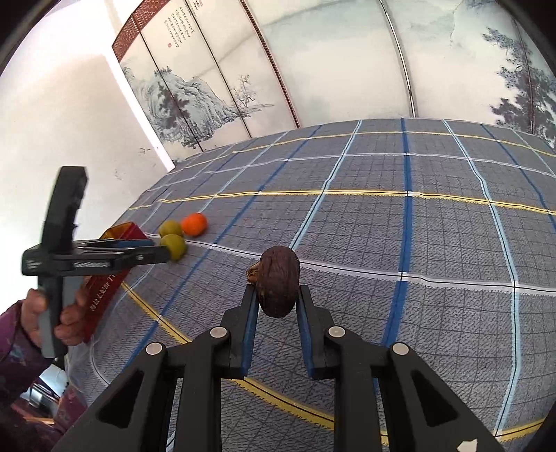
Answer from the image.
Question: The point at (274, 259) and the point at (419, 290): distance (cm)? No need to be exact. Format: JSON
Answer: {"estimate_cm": 11}

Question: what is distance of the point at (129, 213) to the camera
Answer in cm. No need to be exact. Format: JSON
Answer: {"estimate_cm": 59}

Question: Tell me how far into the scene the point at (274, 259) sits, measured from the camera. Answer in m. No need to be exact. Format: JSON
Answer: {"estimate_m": 0.10}

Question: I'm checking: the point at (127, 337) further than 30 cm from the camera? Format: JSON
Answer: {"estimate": false}

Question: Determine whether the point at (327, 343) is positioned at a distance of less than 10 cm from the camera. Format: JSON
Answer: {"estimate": true}

